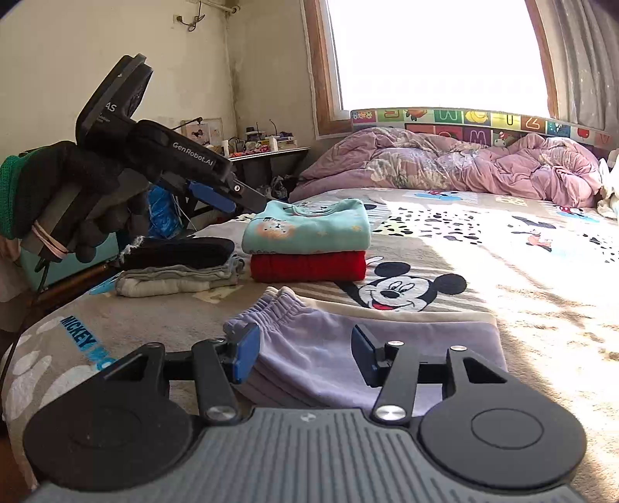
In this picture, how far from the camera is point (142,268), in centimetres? approx. 50.6 centimetres
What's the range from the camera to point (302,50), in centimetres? approx. 164.2 centimetres
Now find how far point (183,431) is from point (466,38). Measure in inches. approx. 78.5 inches
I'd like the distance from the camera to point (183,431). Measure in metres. approx. 0.048 metres
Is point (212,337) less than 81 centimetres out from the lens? yes
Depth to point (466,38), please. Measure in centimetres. approx. 112.4 centimetres
